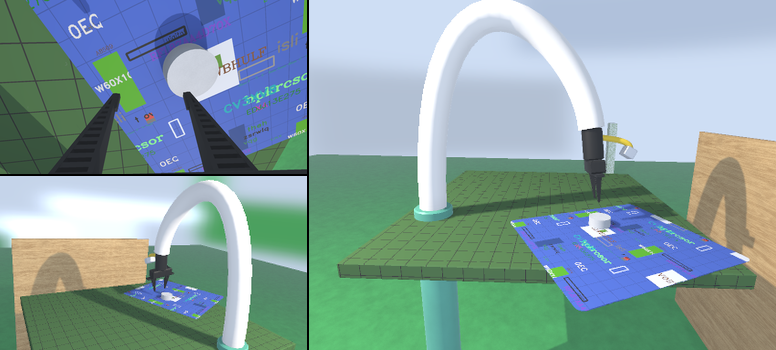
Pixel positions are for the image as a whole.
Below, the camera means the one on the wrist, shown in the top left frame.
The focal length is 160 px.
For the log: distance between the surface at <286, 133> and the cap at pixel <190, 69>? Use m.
0.214
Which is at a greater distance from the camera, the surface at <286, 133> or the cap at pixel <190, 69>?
surface at <286, 133>
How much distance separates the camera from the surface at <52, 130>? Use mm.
182
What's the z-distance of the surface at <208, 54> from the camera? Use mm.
142
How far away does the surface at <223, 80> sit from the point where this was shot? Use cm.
18.3
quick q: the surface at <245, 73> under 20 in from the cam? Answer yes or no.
Yes.
